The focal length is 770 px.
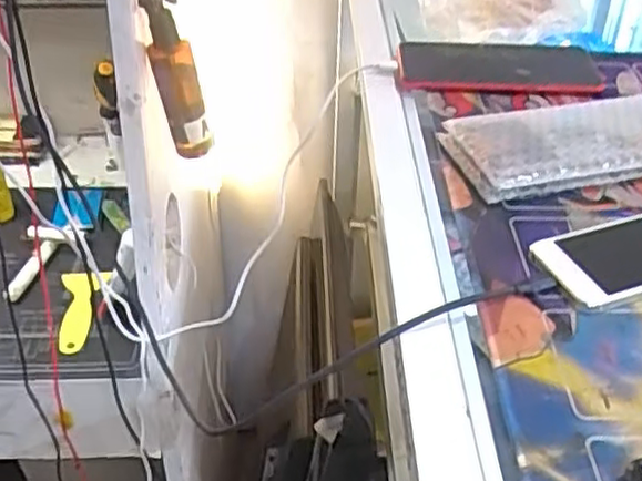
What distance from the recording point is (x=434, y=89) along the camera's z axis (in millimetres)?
637

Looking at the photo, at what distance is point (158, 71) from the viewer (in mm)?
659

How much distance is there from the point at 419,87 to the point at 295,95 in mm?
430

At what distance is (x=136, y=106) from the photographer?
618 mm

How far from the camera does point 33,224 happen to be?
883mm

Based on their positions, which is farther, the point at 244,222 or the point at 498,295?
the point at 244,222

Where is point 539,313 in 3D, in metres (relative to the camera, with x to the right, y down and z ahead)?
(0.119, 0.039, 0.417)

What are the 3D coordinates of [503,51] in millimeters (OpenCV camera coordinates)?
(172, -178, 724)

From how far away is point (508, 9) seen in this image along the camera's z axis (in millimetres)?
717

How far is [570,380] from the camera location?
0.379 metres

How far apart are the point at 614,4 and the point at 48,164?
78.9 centimetres

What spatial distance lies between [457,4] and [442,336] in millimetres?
396

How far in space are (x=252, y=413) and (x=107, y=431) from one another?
2.315 ft

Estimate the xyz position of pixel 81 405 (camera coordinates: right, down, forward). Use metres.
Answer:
(-0.237, 0.163, 0.768)

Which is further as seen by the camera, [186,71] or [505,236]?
[186,71]

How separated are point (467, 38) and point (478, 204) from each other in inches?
10.59

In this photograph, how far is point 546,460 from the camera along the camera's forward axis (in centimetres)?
34.1

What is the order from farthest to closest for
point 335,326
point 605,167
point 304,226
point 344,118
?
point 335,326, point 304,226, point 344,118, point 605,167

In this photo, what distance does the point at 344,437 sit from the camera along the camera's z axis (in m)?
0.851

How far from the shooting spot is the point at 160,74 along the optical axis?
2.177 ft

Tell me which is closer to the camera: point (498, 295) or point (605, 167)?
point (498, 295)

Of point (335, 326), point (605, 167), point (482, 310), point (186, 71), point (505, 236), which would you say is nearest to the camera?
point (482, 310)

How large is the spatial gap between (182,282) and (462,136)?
399mm
